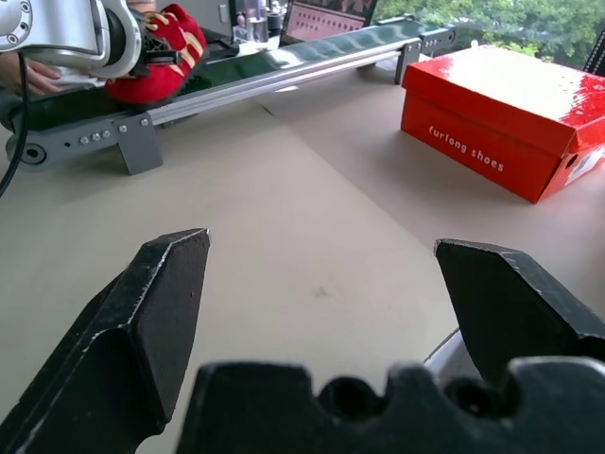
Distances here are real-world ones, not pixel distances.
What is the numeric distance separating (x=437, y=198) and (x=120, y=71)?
0.969 ft

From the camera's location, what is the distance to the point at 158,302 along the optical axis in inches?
2.56

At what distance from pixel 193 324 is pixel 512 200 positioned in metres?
0.35

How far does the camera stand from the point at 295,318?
0.813ft

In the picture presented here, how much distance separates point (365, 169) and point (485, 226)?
0.13 metres

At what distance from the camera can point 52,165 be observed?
1.069ft

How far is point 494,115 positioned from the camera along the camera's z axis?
0.35 m

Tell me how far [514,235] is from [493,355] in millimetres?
275

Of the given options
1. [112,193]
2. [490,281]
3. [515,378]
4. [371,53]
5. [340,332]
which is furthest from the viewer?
[371,53]

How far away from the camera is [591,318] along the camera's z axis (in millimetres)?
61

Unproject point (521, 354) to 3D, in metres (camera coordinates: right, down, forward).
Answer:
(0.041, 0.024, 0.068)

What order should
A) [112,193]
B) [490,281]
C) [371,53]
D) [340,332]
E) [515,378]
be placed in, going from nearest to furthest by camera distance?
1. [515,378]
2. [490,281]
3. [340,332]
4. [112,193]
5. [371,53]

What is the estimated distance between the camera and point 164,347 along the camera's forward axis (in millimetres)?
67

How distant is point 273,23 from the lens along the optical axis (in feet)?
3.29

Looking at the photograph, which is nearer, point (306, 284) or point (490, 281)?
point (490, 281)

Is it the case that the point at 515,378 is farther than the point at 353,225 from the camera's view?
No

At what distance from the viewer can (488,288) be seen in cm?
7.9

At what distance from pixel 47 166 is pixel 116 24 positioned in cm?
13.8

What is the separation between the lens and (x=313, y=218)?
1.077ft

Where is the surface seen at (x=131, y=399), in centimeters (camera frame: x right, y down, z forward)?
(-2.8, 2.9, 6.2)

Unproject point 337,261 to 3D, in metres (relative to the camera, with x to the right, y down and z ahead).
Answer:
(0.029, 0.027, 0.287)

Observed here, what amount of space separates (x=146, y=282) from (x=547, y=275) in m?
0.07
